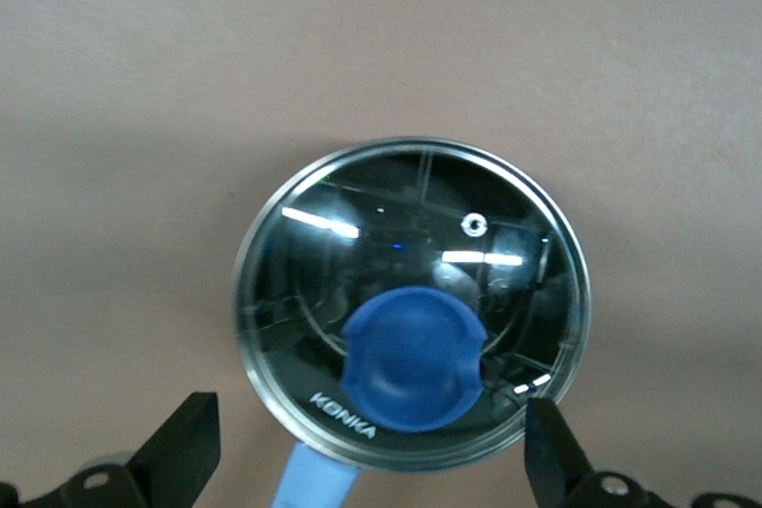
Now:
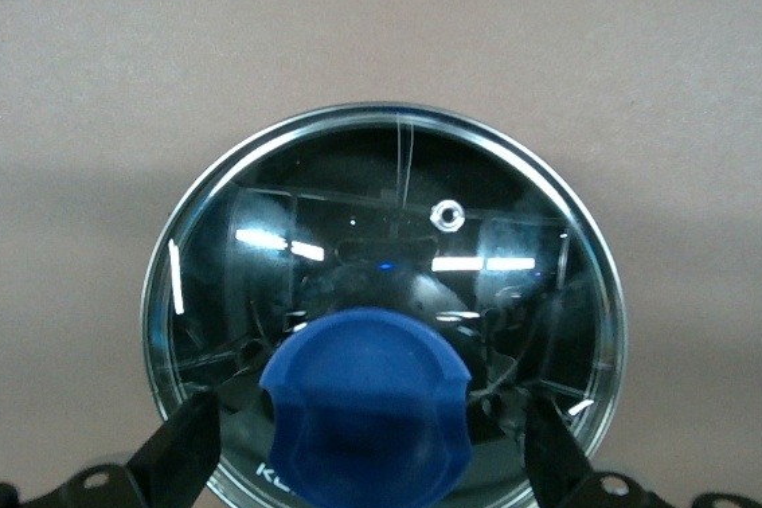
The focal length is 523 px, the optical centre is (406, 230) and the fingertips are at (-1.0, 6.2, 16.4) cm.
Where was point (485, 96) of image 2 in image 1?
[498, 125]
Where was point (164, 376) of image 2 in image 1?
[243, 316]
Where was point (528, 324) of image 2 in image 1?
[511, 309]
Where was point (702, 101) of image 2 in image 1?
[664, 146]
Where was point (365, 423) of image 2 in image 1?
[412, 365]
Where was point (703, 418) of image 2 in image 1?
[638, 392]
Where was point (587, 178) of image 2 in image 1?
[571, 197]
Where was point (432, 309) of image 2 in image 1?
[456, 290]
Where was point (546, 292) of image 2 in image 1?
[529, 284]
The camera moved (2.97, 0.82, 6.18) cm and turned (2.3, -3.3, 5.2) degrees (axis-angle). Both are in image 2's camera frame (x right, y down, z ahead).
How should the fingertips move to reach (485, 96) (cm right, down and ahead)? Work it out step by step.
In image 1: (498, 125)
Lens distortion: small
Corrected for the turn = (498, 125) rotated by (-2.3, 3.3, -5.2) degrees = (520, 136)
Shift in y = 136 − 96 = 40 px
Pixels from centre = 136 − 230 = -94 px
Depth = (focal length × move down − pixels from centre × move ahead) / shift = (523 × 0.82 − (-94) × 6.18) / 40 = (428.86 − (-580.92)) / 40 = 1009.78 / 40 = 25.2 cm
Right of the camera = (x − centre x) × depth / focal length = (485 − 406) × 25.2 / 523 = 3.8 cm
Down from the camera = (y − centre y) × depth / focal length = (96 − 230) × 25.2 / 523 = -6.5 cm
From the fingertips = (right, down, depth) − fingertips = (3.8, -6.5, 25.2) − (-1.0, 6.2, 16.4) = (4.8, -12.7, 8.8) cm
Would the fingertips close on that exact spot? no
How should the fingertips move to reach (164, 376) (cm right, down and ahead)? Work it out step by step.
In image 1: (243, 316)
Lens distortion: small
Corrected for the turn = (243, 316) rotated by (-2.3, 3.3, -5.2) degrees = (284, 349)
Shift in x = 284 − 164 = 120 px
Pixels from centre = 284 − 406 = -122 px
Depth = (focal length × move right − pixels from centre × move ahead) / shift = (523 × 2.97 − (-122) × 6.18) / 120 = (1553.31 − (-753.96)) / 120 = 2307.27 / 120 = 19.2 cm
Right of the camera = (x − centre x) × depth / focal length = (164 − 406) × 19.2 / 523 = -8.9 cm
Down from the camera = (y − centre y) × depth / focal length = (376 − 230) × 19.2 / 523 = 5.4 cm
From the fingertips = (right, down, depth) − fingertips = (-8.9, 5.4, 19.2) − (-1.0, 6.2, 16.4) = (-7.9, -0.8, 2.8) cm
Would the fingertips close on that exact spot? no
